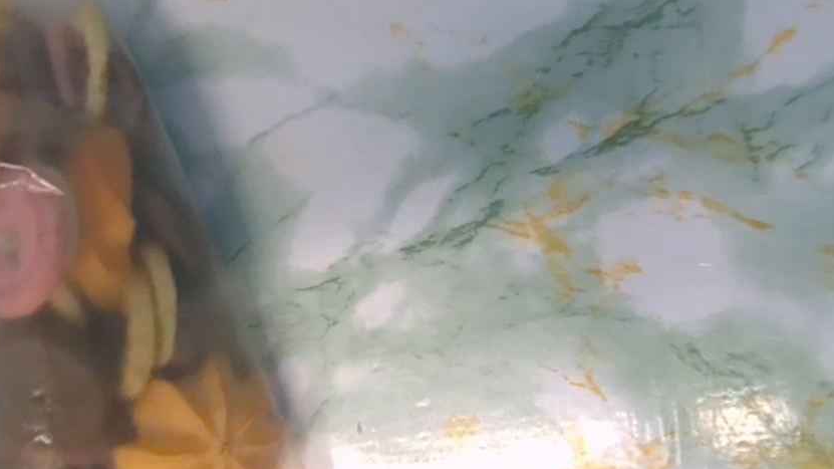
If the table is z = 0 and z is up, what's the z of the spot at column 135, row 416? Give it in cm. 3.0
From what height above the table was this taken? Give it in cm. 16.6
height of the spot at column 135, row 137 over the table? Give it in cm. 1.6
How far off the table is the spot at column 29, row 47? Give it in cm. 2.3
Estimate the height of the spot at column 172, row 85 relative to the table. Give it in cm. 0.0
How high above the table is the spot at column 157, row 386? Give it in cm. 2.7
